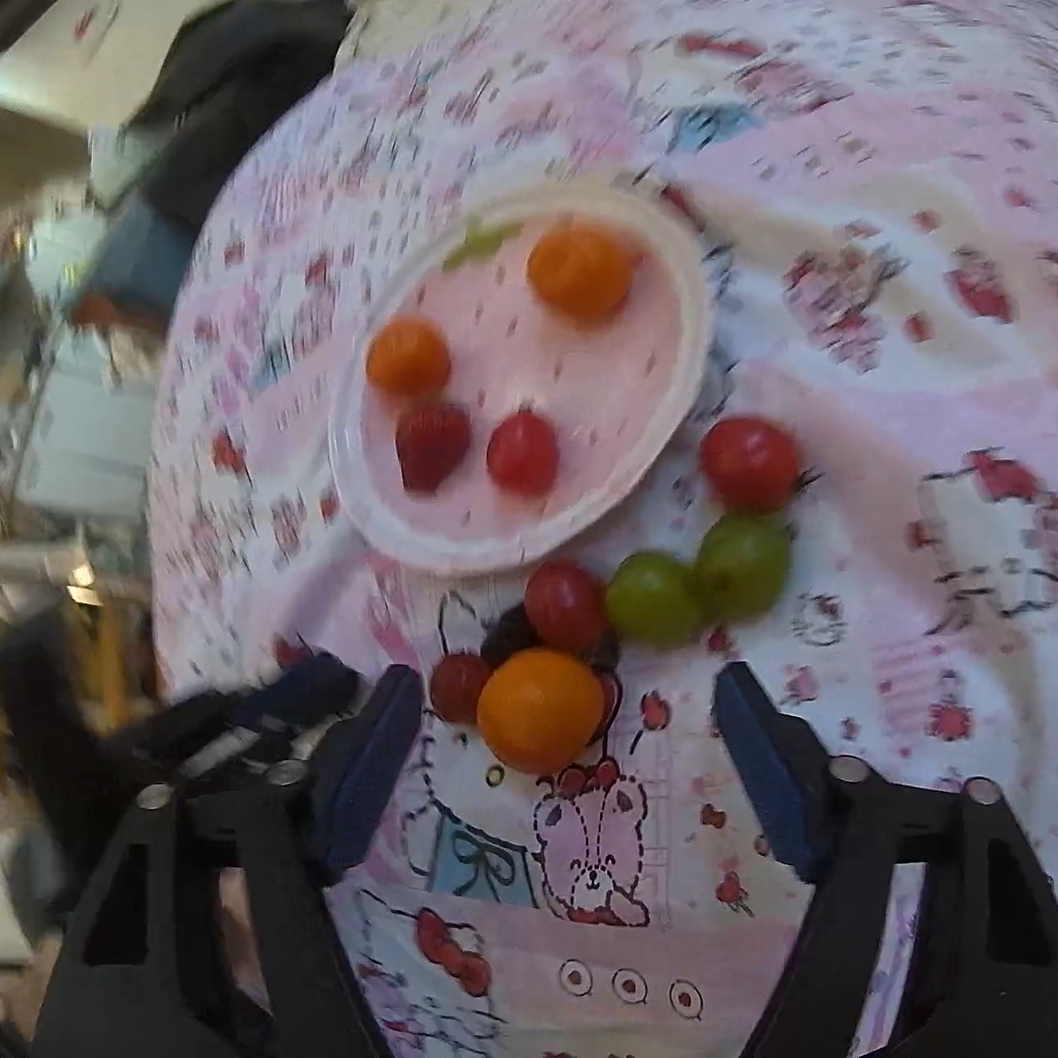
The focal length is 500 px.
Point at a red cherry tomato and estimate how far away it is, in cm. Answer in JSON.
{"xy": [522, 456], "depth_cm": 19.1}
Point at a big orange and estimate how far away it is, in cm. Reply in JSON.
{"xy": [540, 706], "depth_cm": 14.9}
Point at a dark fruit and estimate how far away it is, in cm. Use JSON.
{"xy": [459, 677], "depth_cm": 18.4}
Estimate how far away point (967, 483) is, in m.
0.109
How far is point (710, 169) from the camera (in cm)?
16.9
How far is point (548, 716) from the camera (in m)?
0.148
